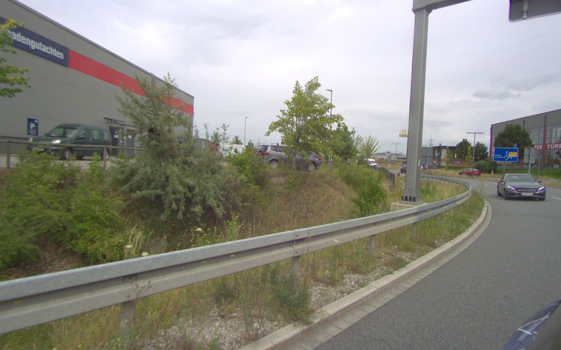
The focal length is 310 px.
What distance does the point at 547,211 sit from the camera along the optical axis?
12.1 metres

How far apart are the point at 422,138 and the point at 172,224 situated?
8.60m

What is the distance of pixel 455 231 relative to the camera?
7702 mm

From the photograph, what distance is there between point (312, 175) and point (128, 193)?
9.90m

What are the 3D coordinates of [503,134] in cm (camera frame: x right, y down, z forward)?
(4435, -778, 6329)

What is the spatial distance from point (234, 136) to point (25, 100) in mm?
45426

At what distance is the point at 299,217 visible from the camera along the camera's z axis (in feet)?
43.0

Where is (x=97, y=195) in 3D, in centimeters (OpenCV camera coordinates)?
(-485, 52, 826)

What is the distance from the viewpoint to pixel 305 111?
45.3 ft

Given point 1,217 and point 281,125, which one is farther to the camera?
point 281,125

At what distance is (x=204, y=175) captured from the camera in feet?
29.4

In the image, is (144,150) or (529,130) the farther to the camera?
(529,130)

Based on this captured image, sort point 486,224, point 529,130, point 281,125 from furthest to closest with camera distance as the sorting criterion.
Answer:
point 529,130
point 281,125
point 486,224

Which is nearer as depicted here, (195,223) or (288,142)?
(195,223)

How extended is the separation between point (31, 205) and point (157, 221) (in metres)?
2.74

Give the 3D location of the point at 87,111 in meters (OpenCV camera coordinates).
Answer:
(-11.95, -3.81, 19.26)

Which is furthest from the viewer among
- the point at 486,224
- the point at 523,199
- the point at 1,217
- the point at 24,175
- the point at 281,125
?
the point at 523,199

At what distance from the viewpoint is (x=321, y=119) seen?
1388 centimetres

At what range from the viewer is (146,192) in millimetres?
7725

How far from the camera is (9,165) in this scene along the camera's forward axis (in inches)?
324

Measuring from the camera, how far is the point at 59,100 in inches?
674

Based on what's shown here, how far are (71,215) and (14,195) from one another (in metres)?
1.57

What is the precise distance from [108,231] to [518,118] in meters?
88.0
